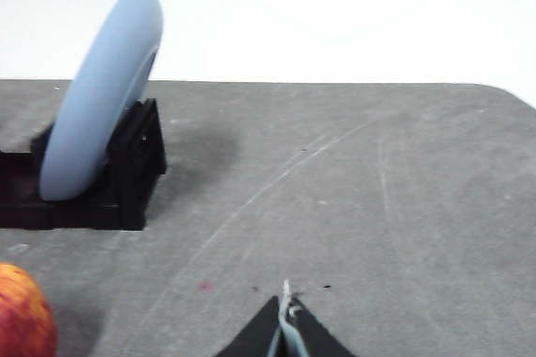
how much up/down does the arm need to go, in the gripper's own frame, to face the blue plate @ column 99, row 93 straight on
[A] 5.2 cm up [B] 5.2 cm down
Answer: A
With respect to the gripper, is the apple @ column 8, row 336 located on the left or on the right?
[A] left [B] right
Answer: A
Which side would I find the blue plate @ column 99, row 93 on relative to my fingers, left or right?
[A] right [B] left
Answer: B
What is the projected distance from the fingertips to the blue plate @ column 99, row 93 along the approach direction?
[A] 4.6 cm [B] 11.2 cm [C] 17.5 cm [D] 7.2 cm
Answer: C
What's the forward offset of the apple @ column 8, row 336 from the fingertips along the tool axis?
[A] 5.9 cm [B] 12.6 cm
Answer: A
